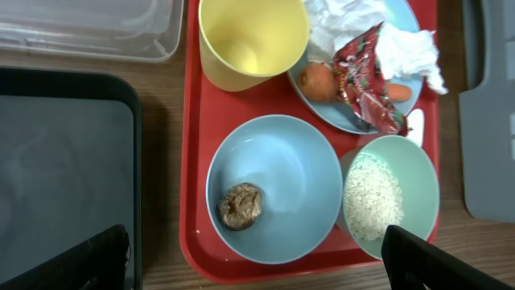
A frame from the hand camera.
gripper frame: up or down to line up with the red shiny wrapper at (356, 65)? up
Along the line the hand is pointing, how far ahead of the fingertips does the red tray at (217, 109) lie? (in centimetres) 16.2
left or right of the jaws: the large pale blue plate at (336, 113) right
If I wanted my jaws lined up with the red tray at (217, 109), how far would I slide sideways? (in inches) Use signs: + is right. -1.5
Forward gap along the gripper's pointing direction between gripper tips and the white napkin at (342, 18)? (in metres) 0.199
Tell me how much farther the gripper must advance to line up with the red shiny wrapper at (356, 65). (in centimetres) 16.8
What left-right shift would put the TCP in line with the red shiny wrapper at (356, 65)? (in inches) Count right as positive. 3.5
